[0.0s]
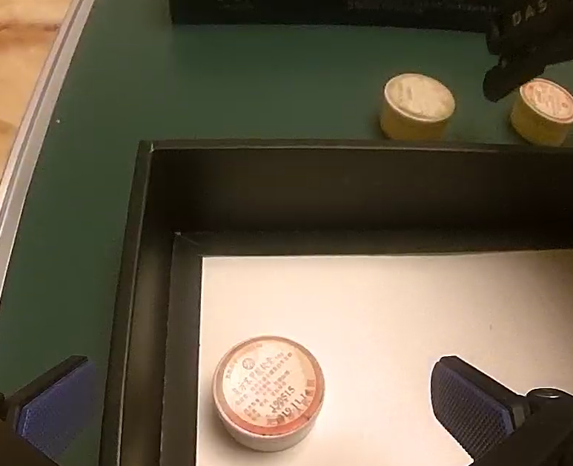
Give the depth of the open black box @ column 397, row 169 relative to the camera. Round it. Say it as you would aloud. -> nine inches
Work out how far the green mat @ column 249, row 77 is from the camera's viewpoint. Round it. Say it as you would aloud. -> thirteen inches
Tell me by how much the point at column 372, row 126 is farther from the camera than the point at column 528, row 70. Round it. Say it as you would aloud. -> three inches
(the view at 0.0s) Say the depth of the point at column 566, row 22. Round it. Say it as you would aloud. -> seven inches
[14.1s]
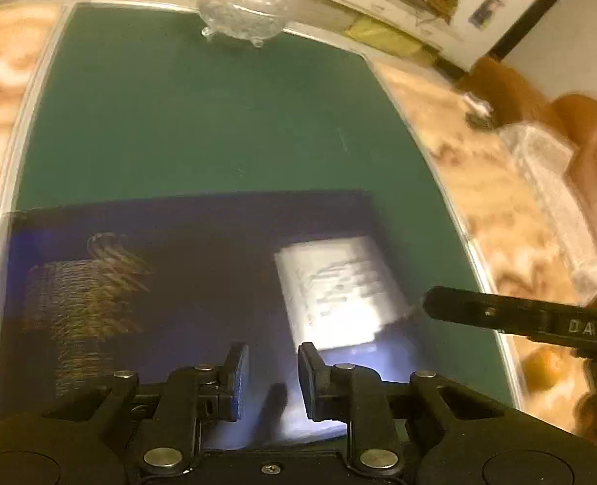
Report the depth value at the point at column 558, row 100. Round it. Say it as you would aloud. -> sixty-three inches
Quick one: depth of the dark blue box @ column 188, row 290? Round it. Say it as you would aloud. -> eleven inches
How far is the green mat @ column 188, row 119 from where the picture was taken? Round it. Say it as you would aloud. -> fifteen inches
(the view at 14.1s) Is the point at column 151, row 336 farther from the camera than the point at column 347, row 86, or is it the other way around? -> the point at column 347, row 86
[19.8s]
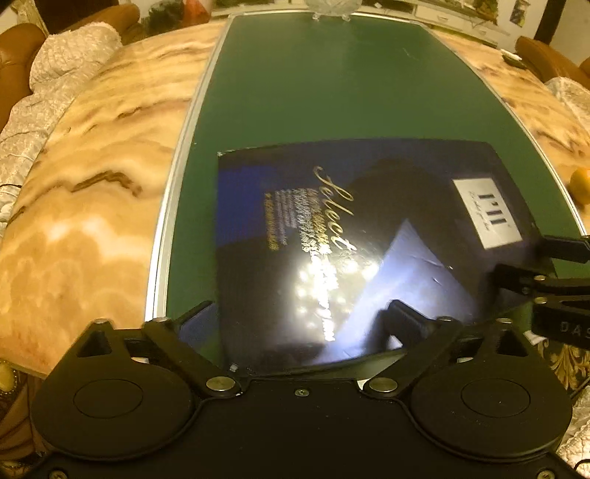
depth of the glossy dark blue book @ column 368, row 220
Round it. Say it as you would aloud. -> seven inches
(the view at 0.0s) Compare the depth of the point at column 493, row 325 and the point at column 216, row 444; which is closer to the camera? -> the point at column 216, row 444
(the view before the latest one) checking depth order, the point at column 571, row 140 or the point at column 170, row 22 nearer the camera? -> the point at column 170, row 22
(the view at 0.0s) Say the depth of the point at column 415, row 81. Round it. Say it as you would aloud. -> twelve inches
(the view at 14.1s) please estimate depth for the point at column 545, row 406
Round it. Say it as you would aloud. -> seventeen inches
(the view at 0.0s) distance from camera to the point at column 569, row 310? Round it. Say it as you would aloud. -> ten inches
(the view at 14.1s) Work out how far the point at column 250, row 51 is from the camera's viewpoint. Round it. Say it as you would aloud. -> twenty inches
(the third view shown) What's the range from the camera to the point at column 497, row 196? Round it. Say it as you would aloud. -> eight inches
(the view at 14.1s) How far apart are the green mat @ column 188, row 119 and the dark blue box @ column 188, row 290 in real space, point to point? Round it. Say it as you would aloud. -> eight inches
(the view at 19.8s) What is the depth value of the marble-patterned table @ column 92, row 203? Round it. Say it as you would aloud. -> eleven inches
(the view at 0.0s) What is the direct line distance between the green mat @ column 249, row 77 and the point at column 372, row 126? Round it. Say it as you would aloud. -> three inches
